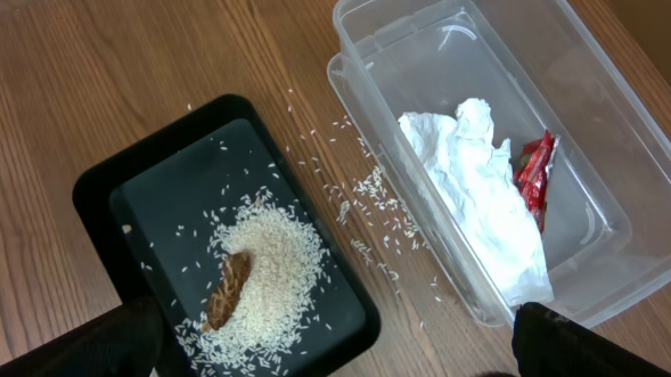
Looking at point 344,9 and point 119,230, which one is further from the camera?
point 119,230

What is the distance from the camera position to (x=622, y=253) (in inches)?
14.00

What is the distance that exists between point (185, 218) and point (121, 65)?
7.48 inches

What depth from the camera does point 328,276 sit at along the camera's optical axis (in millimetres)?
365

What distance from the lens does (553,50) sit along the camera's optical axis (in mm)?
349

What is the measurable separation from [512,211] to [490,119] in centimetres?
10.2

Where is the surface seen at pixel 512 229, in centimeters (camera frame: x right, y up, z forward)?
(16.3, -3.8, 33.8)

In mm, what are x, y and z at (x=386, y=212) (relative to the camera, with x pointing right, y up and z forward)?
(53, -25, 381)

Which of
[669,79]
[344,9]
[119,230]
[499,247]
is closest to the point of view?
[344,9]

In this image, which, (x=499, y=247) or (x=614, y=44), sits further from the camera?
(x=614, y=44)

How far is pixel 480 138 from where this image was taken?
0.362m

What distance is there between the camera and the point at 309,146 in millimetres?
394

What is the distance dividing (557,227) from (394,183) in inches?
6.81

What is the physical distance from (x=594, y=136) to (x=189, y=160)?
40.7 cm

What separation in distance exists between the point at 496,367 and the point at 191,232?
326mm

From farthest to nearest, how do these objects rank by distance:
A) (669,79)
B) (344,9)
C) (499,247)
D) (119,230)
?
1. (669,79)
2. (119,230)
3. (499,247)
4. (344,9)

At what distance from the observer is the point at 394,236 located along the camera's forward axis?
37.6cm

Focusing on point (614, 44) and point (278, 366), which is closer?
point (278, 366)

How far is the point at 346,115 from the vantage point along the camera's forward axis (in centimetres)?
40.2

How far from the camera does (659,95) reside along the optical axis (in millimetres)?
413

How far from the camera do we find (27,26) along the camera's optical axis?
16.40 inches

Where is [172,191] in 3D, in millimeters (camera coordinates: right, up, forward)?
(-167, -4, 380)

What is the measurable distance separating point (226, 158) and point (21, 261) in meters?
0.223
